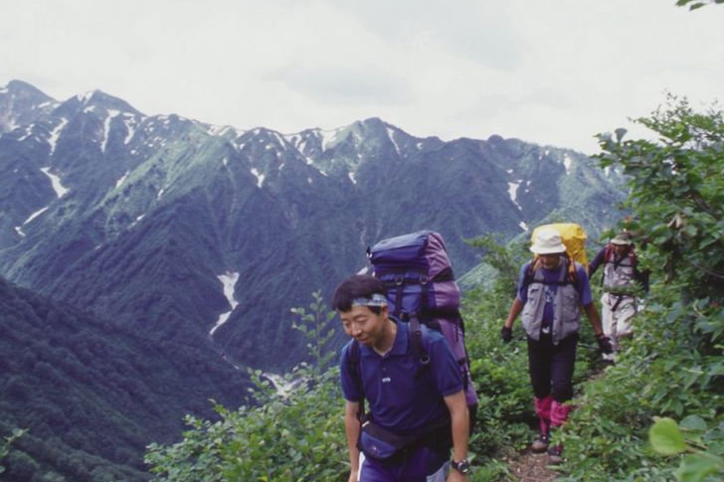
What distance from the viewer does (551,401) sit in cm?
592

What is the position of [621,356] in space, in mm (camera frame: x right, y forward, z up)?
(2426, 4639, -1079)

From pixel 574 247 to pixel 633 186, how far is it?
11.7ft

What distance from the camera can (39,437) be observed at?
74592mm

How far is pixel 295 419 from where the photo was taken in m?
5.29

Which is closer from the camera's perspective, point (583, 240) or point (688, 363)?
point (688, 363)

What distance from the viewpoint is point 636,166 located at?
260cm

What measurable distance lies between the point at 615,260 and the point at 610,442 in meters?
3.22

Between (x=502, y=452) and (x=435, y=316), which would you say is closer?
(x=435, y=316)

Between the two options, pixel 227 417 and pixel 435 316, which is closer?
pixel 435 316

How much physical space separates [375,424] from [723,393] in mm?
2122

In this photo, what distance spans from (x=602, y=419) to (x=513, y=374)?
7.39ft

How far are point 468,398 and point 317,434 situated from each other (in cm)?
184

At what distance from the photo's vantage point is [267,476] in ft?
14.8

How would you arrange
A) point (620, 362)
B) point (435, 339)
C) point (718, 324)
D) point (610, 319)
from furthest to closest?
point (610, 319)
point (620, 362)
point (435, 339)
point (718, 324)

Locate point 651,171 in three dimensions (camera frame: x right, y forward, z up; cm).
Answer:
(147, 253, 35)

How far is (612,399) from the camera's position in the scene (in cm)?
482

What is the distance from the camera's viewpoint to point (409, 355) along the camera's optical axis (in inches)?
133

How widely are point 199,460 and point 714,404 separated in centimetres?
476

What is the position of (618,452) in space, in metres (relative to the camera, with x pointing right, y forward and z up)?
(2.29, 4.39, -1.89)

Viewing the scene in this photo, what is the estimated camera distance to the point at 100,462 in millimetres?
71580

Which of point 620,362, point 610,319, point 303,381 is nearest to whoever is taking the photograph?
point 620,362

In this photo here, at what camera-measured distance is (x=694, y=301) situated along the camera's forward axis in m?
2.29
